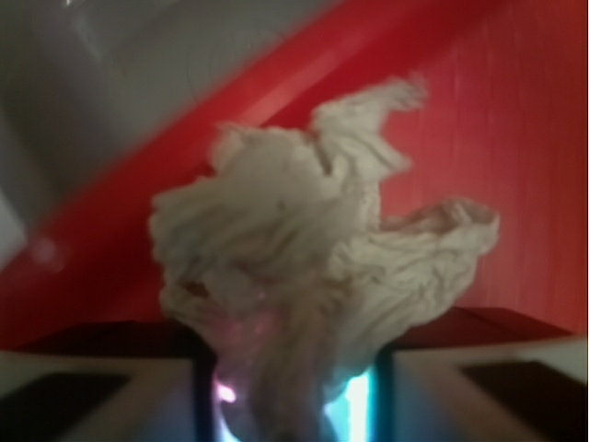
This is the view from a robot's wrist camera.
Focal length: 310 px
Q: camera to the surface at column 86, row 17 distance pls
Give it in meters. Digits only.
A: 0.070
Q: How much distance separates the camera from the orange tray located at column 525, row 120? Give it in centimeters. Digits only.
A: 6.7
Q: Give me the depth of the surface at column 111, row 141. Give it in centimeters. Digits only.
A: 6.9
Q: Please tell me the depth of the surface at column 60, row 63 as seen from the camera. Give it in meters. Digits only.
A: 0.070
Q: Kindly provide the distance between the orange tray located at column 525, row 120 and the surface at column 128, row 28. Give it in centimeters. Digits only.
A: 9.8
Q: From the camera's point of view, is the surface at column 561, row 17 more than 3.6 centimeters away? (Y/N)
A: Y
